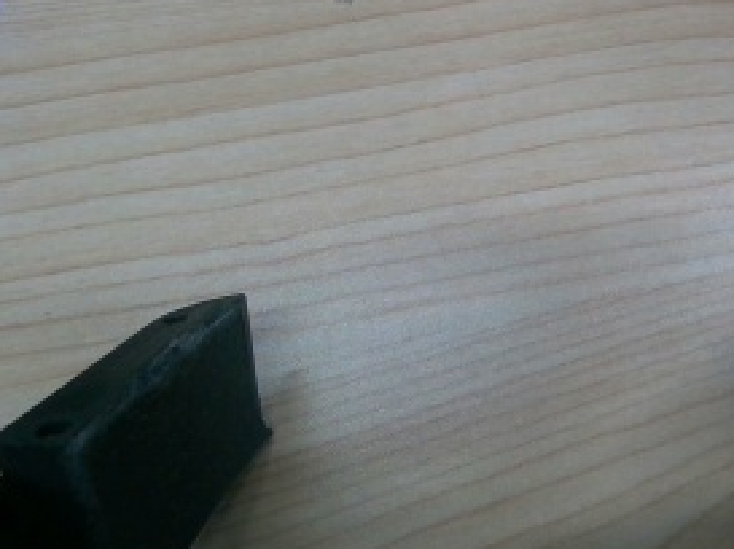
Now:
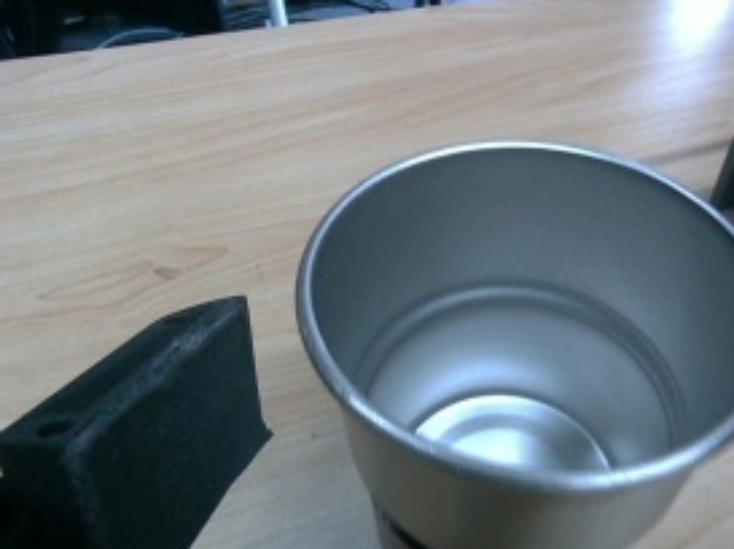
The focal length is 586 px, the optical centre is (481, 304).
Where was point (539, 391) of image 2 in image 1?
out of view
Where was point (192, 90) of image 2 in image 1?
out of view
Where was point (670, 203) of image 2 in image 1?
out of view
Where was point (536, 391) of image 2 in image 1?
out of view
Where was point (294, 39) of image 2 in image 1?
out of view
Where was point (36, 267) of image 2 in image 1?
out of view
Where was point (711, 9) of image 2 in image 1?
out of view
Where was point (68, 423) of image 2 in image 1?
on the gripper
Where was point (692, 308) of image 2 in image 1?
out of view
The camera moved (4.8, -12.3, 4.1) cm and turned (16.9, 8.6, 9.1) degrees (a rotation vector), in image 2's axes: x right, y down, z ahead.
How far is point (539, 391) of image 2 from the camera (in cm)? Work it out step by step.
Match in image 1: out of view, so can't triangulate
Depth by eye ≈ 17.2 cm
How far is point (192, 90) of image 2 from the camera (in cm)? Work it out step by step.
Match in image 1: out of view, so can't triangulate
Depth by eye ≈ 30.0 cm
